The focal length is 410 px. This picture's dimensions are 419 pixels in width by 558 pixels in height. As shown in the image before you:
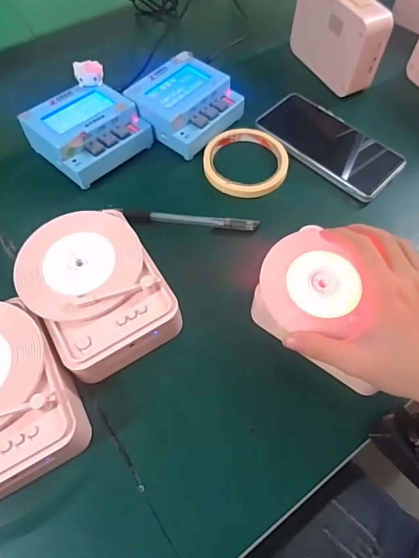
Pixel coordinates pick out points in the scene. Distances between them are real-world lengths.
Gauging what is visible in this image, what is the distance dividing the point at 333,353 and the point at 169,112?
30.1 centimetres

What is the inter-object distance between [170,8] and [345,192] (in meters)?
0.428

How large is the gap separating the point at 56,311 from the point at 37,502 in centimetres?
13.7

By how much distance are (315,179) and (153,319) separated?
0.242 meters

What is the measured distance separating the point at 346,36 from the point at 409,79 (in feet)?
0.403

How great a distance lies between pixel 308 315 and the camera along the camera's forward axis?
31.7 cm

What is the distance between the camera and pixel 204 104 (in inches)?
17.52

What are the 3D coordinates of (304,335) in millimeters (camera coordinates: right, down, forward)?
(70, 41, 301)

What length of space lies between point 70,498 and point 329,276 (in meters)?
0.257

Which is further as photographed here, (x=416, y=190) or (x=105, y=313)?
(x=416, y=190)

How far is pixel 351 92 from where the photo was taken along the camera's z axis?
0.488m

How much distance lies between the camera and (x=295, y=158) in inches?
17.71

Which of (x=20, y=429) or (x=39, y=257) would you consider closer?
(x=20, y=429)

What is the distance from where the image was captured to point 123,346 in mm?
321

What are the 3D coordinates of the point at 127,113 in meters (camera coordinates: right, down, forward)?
(-0.089, -0.182, 0.438)

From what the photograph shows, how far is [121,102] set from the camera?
1.451ft

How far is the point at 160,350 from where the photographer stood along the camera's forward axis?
35.4 centimetres

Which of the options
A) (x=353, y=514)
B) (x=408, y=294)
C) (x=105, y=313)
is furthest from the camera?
(x=353, y=514)

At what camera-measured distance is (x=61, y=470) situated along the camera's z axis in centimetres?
31.7

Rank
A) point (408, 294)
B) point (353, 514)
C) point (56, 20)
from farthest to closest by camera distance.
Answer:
point (56, 20)
point (353, 514)
point (408, 294)

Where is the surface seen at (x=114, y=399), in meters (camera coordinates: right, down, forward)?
(-0.076, 0.096, 0.338)

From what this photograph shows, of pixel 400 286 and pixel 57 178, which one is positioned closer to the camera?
pixel 400 286

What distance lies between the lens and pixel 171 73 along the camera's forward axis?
46.3 cm
